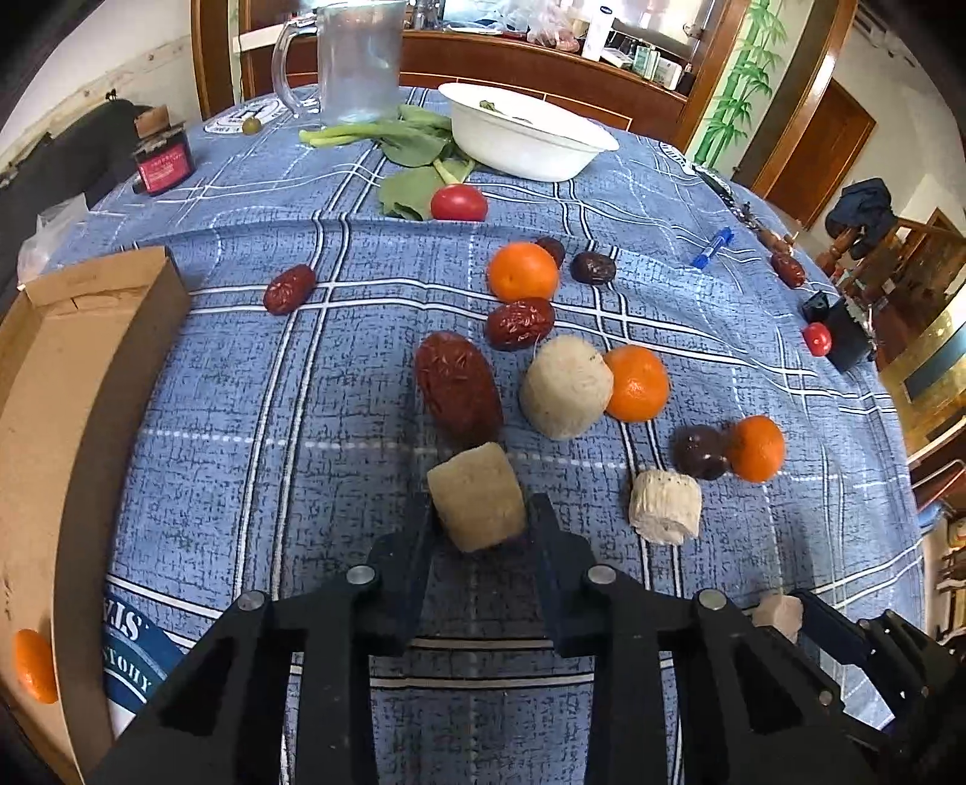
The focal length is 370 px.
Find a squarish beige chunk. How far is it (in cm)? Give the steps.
Pixel: (477, 493)
Opposite edges: (461, 453), (496, 545)
Span in pixels = √((496 - 461)² + (545 - 453)²) = 98 px
Real span ≈ 3.1 cm
Distance from the camera = focal length · real span / span in pixels = 370 · 3.1 / 98 = 11.7 cm
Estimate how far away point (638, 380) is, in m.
0.142
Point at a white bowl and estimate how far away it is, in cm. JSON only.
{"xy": [523, 142], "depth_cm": 21.2}
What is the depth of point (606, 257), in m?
0.194
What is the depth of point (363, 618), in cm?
6.7
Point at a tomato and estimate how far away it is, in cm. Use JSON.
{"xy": [459, 203], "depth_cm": 18.9}
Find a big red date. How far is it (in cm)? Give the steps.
Pixel: (459, 387)
Opposite edges: (422, 398), (494, 379)
Span in pixels = √((494 - 422)² + (398 - 379)²) = 74 px
Real span ≈ 2.7 cm
Distance from the camera = focal length · real span / span in pixels = 370 · 2.7 / 74 = 13.5 cm
